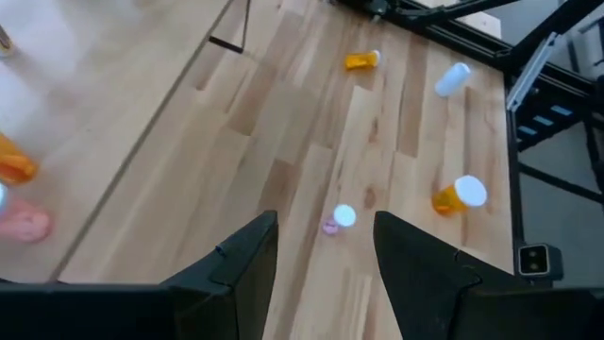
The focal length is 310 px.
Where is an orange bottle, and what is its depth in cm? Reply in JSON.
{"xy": [17, 166], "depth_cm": 21.1}
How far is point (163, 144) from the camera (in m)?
0.410
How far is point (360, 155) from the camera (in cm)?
48.4
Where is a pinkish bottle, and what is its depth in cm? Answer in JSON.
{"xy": [25, 226], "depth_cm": 20.5}
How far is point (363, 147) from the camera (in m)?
0.491
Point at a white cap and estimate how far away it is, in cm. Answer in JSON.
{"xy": [470, 189], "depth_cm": 42.6}
